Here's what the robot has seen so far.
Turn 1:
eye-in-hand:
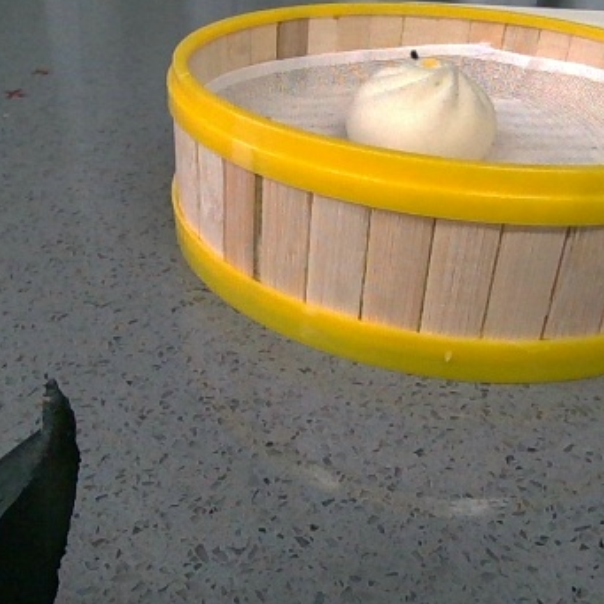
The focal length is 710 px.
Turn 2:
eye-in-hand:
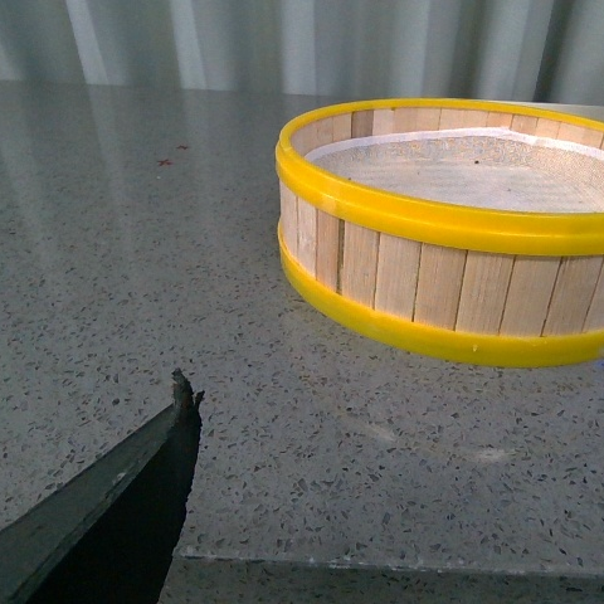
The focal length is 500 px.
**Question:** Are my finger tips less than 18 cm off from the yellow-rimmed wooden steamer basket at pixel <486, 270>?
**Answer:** Yes

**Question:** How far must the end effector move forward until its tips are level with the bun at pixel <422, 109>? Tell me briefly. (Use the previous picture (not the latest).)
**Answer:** Around 17.8 cm to go.

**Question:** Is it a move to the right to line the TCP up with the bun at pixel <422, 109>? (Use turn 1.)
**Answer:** Yes

